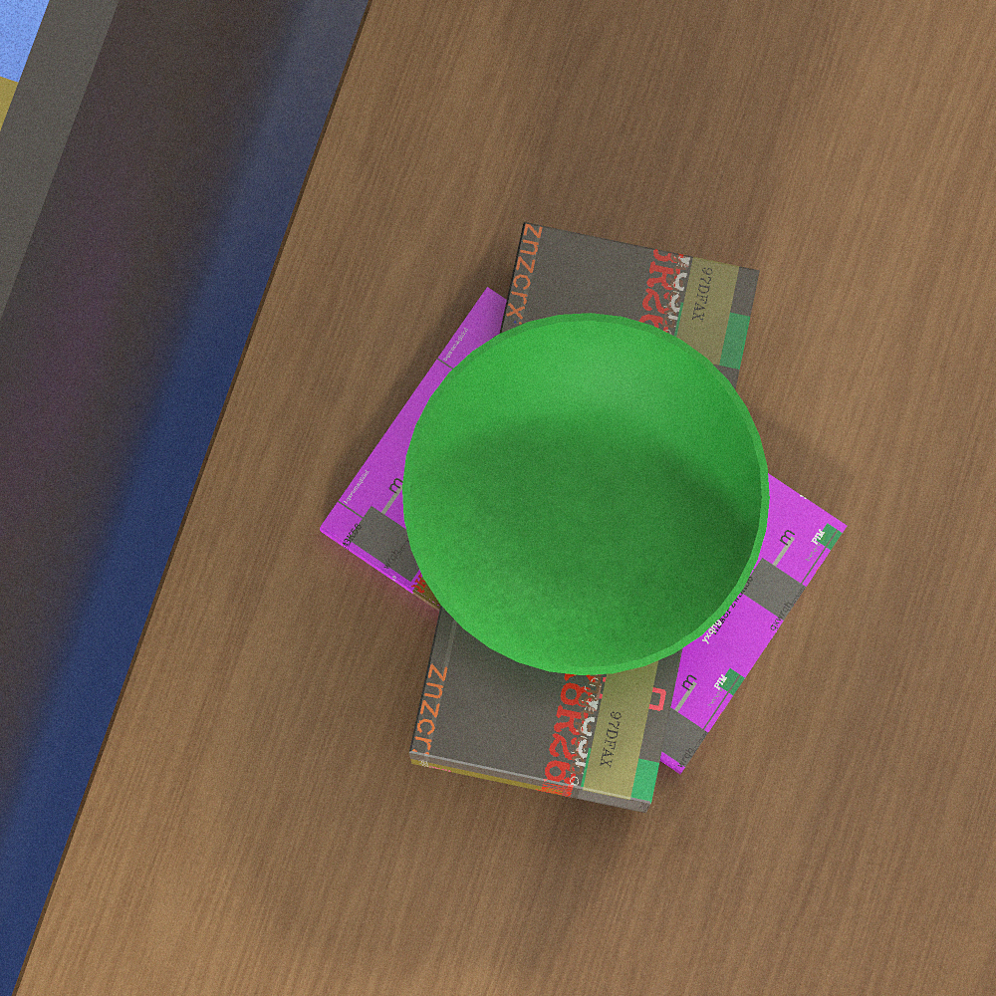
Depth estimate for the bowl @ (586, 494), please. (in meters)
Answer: about 1.32 meters
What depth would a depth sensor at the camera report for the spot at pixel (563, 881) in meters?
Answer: about 1.36 meters
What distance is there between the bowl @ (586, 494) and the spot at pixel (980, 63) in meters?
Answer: about 0.26 meters
